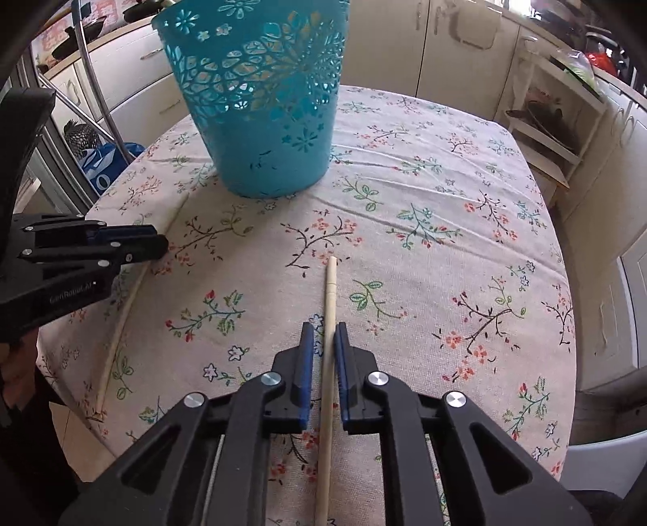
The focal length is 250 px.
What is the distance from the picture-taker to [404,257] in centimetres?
15.4

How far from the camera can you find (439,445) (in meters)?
0.06

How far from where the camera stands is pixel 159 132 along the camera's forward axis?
89.2 centimetres

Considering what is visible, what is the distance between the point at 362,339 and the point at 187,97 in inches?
7.17

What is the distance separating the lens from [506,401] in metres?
0.10

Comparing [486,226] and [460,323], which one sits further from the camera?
[486,226]

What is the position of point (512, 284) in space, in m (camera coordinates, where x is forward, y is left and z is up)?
(0.140, -0.133, -0.010)

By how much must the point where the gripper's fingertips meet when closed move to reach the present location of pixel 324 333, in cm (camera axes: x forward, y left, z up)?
(0.1, 0.2, 0.3)

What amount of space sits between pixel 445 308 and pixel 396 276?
0.116 feet

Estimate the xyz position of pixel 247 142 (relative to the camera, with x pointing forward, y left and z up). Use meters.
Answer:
(0.137, 0.050, 0.081)

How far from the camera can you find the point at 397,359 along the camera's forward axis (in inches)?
4.75

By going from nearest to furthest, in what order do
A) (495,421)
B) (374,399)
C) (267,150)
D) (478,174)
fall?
(374,399) → (495,421) → (267,150) → (478,174)

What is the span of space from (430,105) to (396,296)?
0.32 meters

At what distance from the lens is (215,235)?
0.546ft

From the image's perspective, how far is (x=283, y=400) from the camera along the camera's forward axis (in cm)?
7.2

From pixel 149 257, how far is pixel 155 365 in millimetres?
73

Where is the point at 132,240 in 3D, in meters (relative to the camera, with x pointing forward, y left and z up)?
(0.126, 0.126, 0.020)

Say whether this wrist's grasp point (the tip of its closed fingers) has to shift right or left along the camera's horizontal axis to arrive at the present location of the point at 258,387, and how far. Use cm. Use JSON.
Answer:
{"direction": "left", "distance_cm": 2.3}

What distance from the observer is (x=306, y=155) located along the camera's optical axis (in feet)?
0.54

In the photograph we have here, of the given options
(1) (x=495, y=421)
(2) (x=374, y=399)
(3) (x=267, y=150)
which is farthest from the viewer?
(3) (x=267, y=150)

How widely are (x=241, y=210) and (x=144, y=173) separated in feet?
0.54

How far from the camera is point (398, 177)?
19.6cm

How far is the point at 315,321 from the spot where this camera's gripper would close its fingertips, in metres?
0.01

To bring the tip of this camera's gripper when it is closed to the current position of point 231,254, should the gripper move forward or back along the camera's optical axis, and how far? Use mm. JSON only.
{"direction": "forward", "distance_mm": 28}

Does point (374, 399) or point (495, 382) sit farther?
point (495, 382)

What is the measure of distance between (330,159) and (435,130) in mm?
149

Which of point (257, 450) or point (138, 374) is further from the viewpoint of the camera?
point (138, 374)
